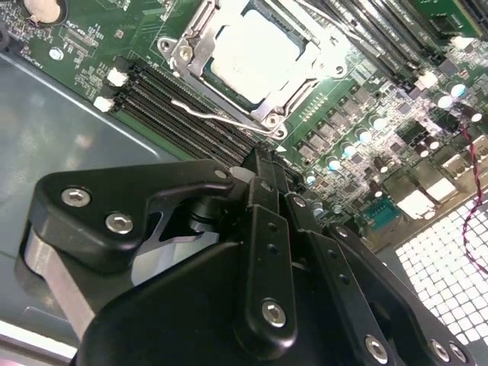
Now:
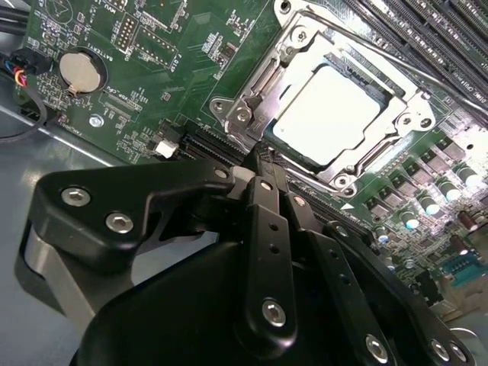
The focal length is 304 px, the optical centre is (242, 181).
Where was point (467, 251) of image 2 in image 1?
[381, 193]
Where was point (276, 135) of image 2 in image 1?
[213, 72]
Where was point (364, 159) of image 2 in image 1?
[290, 102]
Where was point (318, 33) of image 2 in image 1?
out of view
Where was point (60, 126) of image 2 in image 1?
[22, 58]
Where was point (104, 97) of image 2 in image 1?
[64, 32]
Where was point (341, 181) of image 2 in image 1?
[271, 120]
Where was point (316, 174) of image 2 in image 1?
[250, 114]
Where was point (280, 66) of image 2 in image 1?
[214, 8]
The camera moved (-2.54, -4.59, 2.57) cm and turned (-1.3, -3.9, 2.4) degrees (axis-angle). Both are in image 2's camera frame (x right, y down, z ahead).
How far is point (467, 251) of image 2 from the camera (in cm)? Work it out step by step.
Same point in image 1: (381, 193)
Lens distortion: small
Without the rotation = (381, 193) rotated by (1.3, 3.9, -2.4) degrees = (407, 180)
Disparity in y = 180 - 251 = -71 px
Pixels from centre = 180 - 181 = -1 px
Depth = (focal length * move down - pixels from centre * move ahead) / disparity = (304 * (-4.59) - (-1) * 2.57) / (-71) = (-1395.36 - (-2.57)) / (-71) = -1392.79 / (-71) = 19.6 cm
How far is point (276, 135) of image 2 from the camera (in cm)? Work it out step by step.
Same point in image 1: (213, 72)
Lens distortion: small
Without the rotation = (213, 72) rotated by (1.3, 3.9, -2.4) degrees = (229, 66)
Disparity in y = 66 - 135 = -69 px
Pixels from centre = 66 - 181 = -115 px
Depth = (focal length * move down - pixels from centre * move ahead) / disparity = (304 * (-4.59) - (-115) * 2.57) / (-69) = (-1395.36 - (-295.55)) / (-69) = -1099.81 / (-69) = 15.9 cm
